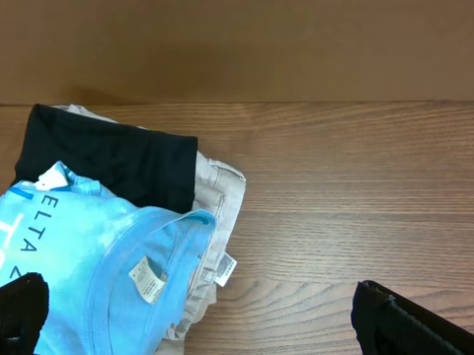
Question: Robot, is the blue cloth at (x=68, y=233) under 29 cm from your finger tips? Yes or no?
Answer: yes

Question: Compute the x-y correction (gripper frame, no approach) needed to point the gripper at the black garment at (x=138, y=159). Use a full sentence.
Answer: The in-plane displacement from the gripper axis to the black garment at (x=138, y=159) amounts to 7.3 cm left and 7.1 cm down.

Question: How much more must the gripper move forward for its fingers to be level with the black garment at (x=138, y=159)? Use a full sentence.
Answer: Measured along the approach axis, the fingertips are short of the black garment at (x=138, y=159) by 27.0 cm.

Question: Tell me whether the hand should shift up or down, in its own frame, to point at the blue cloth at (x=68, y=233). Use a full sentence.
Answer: In the end effector's frame, the vertical direction toward the blue cloth at (x=68, y=233) is down.

